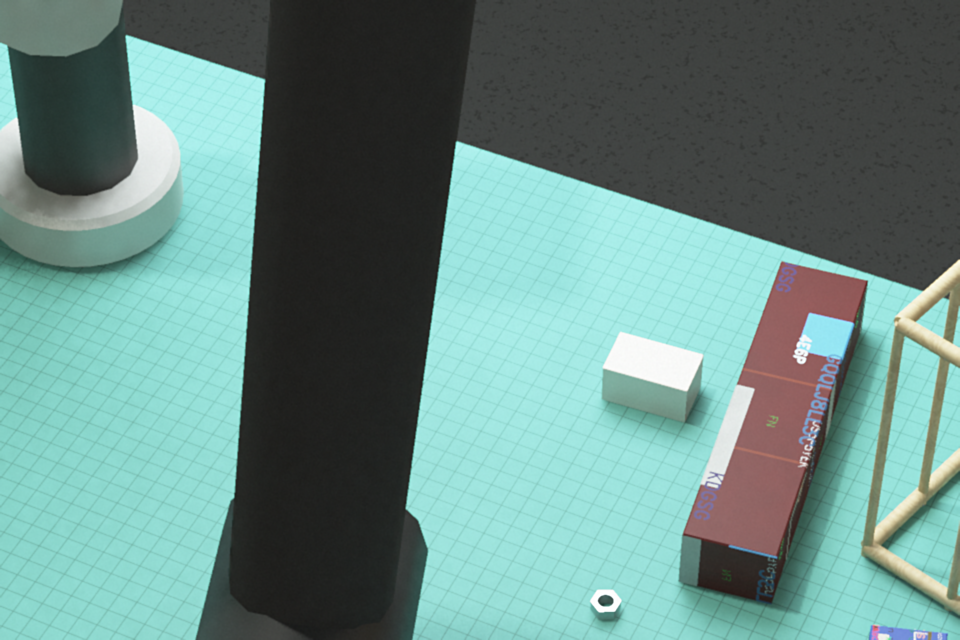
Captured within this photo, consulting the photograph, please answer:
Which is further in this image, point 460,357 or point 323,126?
point 460,357

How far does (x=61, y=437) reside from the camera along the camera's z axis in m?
1.51

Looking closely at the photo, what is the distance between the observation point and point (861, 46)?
8.955 ft

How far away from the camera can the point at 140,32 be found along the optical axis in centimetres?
273.9

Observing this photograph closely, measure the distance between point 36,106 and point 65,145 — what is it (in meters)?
0.03

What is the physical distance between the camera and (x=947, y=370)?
4.646 feet

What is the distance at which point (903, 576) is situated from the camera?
4.740 ft

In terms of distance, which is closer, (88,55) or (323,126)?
(323,126)

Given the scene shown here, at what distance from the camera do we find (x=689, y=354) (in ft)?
5.00

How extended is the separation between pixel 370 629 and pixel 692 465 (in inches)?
11.73

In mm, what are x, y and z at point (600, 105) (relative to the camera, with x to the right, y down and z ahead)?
(109, -193, 2670)

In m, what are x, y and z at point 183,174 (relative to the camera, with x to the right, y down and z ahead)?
(-0.166, -0.081, 1.655)

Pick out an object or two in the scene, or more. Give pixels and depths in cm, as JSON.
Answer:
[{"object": "nut", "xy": [603, 611], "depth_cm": 142.8}]

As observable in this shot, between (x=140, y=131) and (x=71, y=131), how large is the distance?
7.5 cm

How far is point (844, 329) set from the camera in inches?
59.88

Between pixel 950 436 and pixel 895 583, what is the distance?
105 mm

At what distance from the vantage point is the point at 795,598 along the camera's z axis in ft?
4.73
